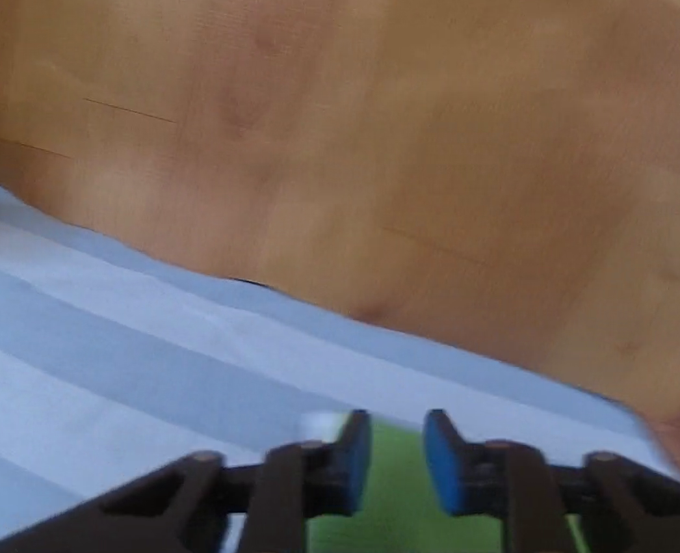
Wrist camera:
Q: How far away from the viewer does the surface at (285,498) sit?
A: Roughly 8.0 cm.
Q: Work out how far the surface at (404,23) is from the camera's viewpoint.
A: Looks like 27.5 cm.
Q: For this image, determine the depth of the surface at (407,316).
A: That's 38.3 cm.
Q: The surface at (84,134) is how far from the camera?
A: Somewhere near 30.7 cm.
Q: Compare the depth of the surface at (64,84) and the surface at (504,395). Which is farther?
A: The surface at (504,395), I'd say.
Q: Estimate the distance from the camera to the surface at (543,524).
A: It's roughly 6.4 cm from the lens.
Q: Using depth, how far is the surface at (84,134) from the surface at (285,498)?
A: Just about 32.1 cm.
